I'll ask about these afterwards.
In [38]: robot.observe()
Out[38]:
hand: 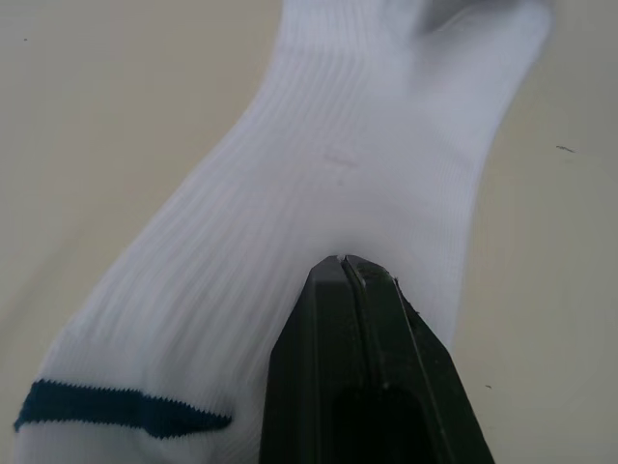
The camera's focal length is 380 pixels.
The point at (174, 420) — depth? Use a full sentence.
The distance between the lens and the point at (174, 420) is 73 millimetres.

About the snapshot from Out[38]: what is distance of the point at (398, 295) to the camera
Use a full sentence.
Along the camera's viewing axis, the point at (398, 295) is 69 millimetres out.

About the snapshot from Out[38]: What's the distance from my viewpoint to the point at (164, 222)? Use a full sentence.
From where the picture was taken, the point at (164, 222) is about 98 millimetres away.

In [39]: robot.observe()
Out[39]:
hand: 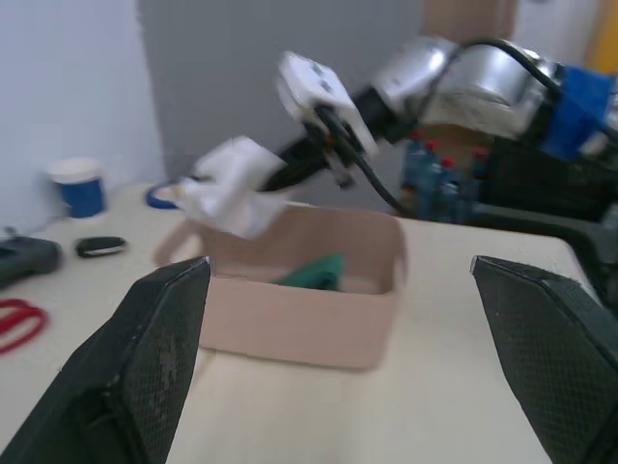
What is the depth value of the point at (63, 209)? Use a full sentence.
The distance between the lens and the point at (63, 209) is 639 millimetres.

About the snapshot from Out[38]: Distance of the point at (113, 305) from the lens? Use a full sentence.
Seen from the camera, the point at (113, 305) lies at a depth of 84 millimetres.

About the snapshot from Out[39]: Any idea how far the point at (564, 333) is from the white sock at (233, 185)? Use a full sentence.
Measured in 3D, the distance from the point at (564, 333) to the white sock at (233, 185) is 284 millimetres.

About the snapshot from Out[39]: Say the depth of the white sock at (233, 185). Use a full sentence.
The z-distance from the camera to the white sock at (233, 185) is 323 millimetres.

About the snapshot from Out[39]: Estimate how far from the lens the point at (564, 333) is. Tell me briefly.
The depth of the point at (564, 333) is 66 millimetres.

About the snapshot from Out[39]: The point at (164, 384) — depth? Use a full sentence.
The image puts the point at (164, 384) at a depth of 68 millimetres.

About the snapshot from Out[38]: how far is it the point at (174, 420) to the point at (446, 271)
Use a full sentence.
Measured in 3D, the distance from the point at (174, 420) to the point at (446, 271) is 72 millimetres.

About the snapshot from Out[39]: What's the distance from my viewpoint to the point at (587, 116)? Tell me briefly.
The point at (587, 116) is at a depth of 277 millimetres.

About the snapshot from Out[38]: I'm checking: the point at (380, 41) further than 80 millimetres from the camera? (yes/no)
yes

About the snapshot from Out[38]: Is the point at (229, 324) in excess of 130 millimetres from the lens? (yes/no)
no

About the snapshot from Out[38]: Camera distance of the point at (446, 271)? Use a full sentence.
From the lens, the point at (446, 271) is about 98 millimetres away.

